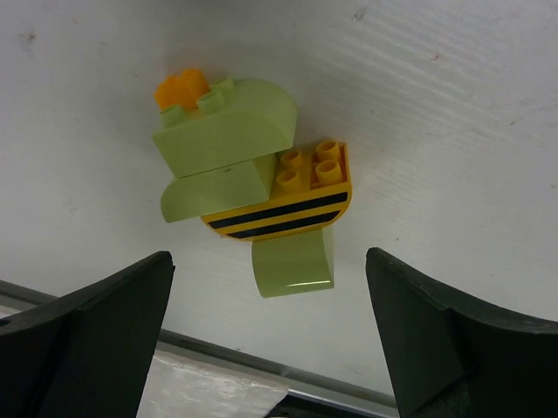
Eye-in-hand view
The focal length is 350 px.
Can you tell me whether pixel (317, 42) or pixel (446, 178) is closer to the camera?
1. pixel (317, 42)
2. pixel (446, 178)
1. pixel (317, 42)
Can you tell me whether pixel (163, 326) or pixel (276, 404) is closer to the camera?
1. pixel (163, 326)
2. pixel (276, 404)
1. pixel (163, 326)
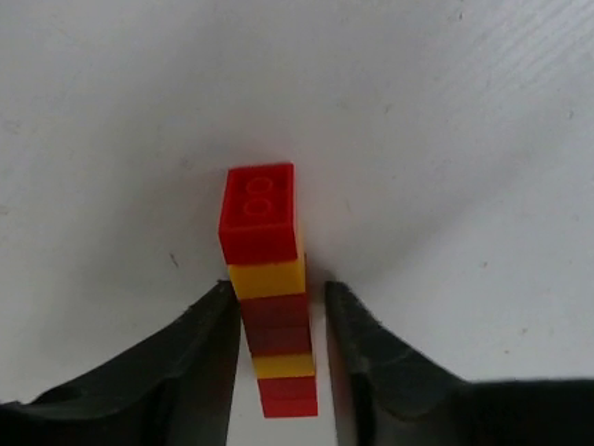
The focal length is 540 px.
Can you tell me whether pixel (13, 175) or pixel (567, 7) is closer to the camera?
1. pixel (13, 175)
2. pixel (567, 7)
2. pixel (567, 7)
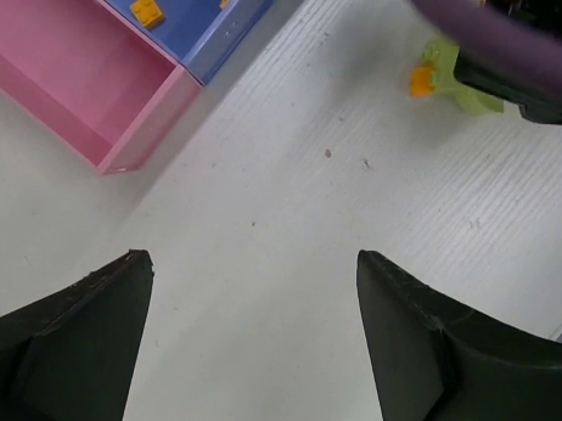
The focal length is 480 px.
Can you tell me whether pixel (249, 161) or pixel (393, 326) is closer to the camera?
1. pixel (249, 161)
2. pixel (393, 326)
2. pixel (393, 326)
